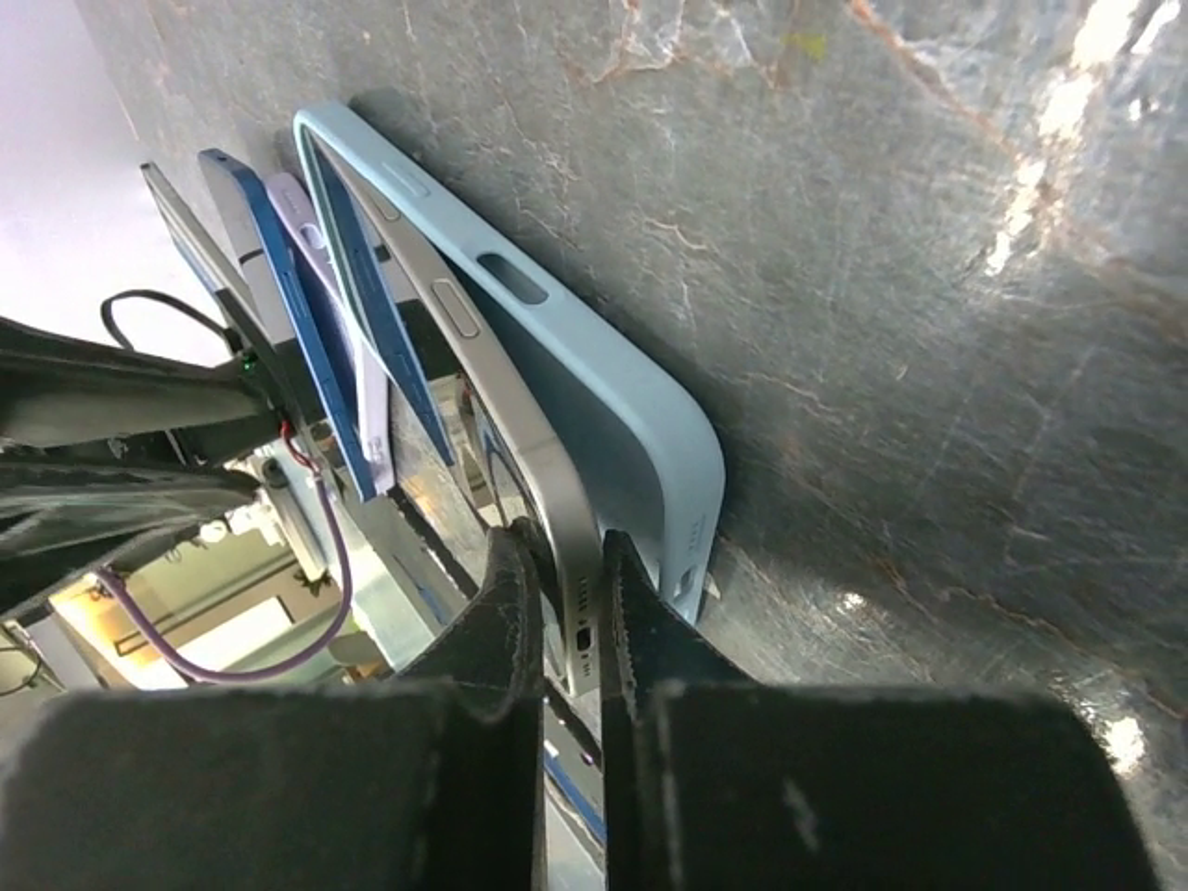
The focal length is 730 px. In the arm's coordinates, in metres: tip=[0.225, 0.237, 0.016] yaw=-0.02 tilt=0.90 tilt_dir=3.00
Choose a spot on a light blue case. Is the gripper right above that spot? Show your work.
Light blue case: pixel (641, 444)
Where the gripper would land: (632, 515)
Gap right in the picture ≈ 0.017 m
Gap up in the picture ≈ 0.042 m
Picture right, in the arm's axes = (cos(yaw), sin(yaw)) = (cos(-0.02), sin(-0.02)) = (1.000, -0.020)
Picture up, in the arm's axes = (-sin(yaw), cos(yaw)) = (0.020, 1.000)
Move = gap right * picture right + gap up * picture up = 0.017 * (1.000, -0.020) + 0.042 * (0.020, 1.000) = (0.018, 0.042) m
New position = tip + move = (0.225, 0.237) + (0.018, 0.042) = (0.243, 0.279) m
Length of the move = sqrt(0.018^2 + 0.042^2) = 0.046 m
Lined up (within 0.02 m)? 0.046 >= 0.02, so no
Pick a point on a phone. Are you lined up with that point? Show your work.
Phone: pixel (236, 190)
Where the gripper would land: (632, 515)
Gap right in the picture ≈ -0.187 m
Gap up in the picture ≈ 0.011 m
Picture right, in the arm's axes = (cos(yaw), sin(yaw)) = (cos(-0.02), sin(-0.02)) = (1.000, -0.020)
Picture up, in the arm's axes = (-sin(yaw), cos(yaw)) = (0.020, 1.000)
Move = gap right * picture right + gap up * picture up = -0.187 * (1.000, -0.020) + 0.011 * (0.020, 1.000) = (-0.187, 0.015) m
New position = tip + move = (0.225, 0.237) + (-0.187, 0.015) = (0.038, 0.252) m
Length of the move = sqrt((-0.187)^2 + 0.015^2) = 0.188 m
Lined up (within 0.02 m)? 0.188 >= 0.02, so no
